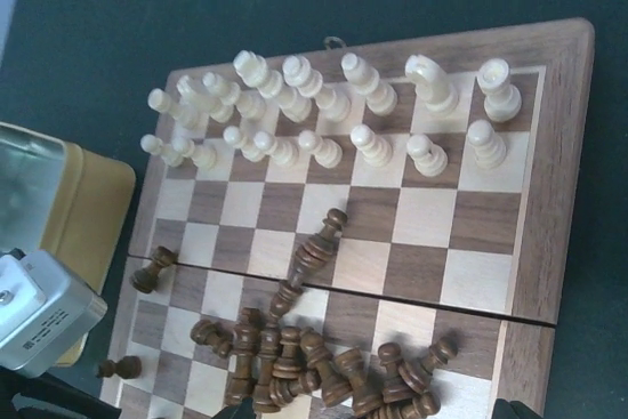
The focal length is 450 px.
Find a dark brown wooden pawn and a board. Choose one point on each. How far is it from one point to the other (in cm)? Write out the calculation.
Dark brown wooden pawn: pixel (145, 278), depth ~ 29.5 cm
Board: pixel (425, 238), depth ~ 22.5 cm
Offset in the image plane ~ 17.6 cm
Depth offset = 29.5 - 22.5 = 7.0 cm
Distance = sqrt(offset in the image plane**2 + depth offset**2) = sqrt(17.6**2 + 7.0**2) = 18.9 cm
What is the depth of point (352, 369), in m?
0.220
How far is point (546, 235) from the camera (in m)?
0.199
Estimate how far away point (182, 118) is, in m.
0.307
